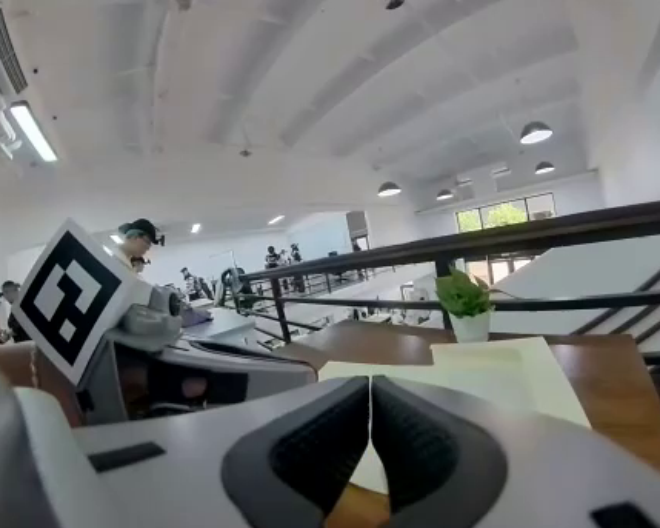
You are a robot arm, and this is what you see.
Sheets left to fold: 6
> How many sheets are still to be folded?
6 sheets
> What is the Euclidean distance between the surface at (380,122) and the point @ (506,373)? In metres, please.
4.80m
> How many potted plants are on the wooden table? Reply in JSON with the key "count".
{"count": 1}
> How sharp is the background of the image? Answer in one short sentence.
The background is rather soft and lacks fine detail.
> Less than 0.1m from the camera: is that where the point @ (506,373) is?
no
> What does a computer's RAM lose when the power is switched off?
The data stored in it
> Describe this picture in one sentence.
A gripper with dark, ridged fingertips points toward a wooden table holding pale yellow sheets and a potted plant, beside a dark railing in a large white room with people in the background.
